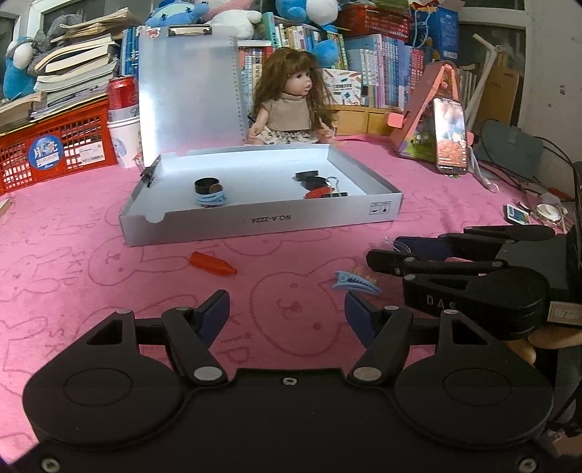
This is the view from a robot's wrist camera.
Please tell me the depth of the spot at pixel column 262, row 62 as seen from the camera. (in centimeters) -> The camera is separated from the spot at pixel column 262, row 62 by 55.2 cm.
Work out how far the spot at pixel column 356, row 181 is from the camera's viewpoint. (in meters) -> The spot at pixel column 356, row 181 sits 0.391 m from the camera.
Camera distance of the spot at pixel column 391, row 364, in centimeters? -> From where the picture was taken, the spot at pixel column 391, row 364 is about 6.2 cm away.
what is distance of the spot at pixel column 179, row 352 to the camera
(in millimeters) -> From where the picture was taken, the spot at pixel column 179, row 352 is about 67 mm away.
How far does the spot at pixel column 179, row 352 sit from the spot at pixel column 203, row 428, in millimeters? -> The estimated distance from the spot at pixel column 179, row 352 to the spot at pixel column 203, row 428 is 30 mm.
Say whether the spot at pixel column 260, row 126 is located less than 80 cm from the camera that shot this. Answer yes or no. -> Yes.
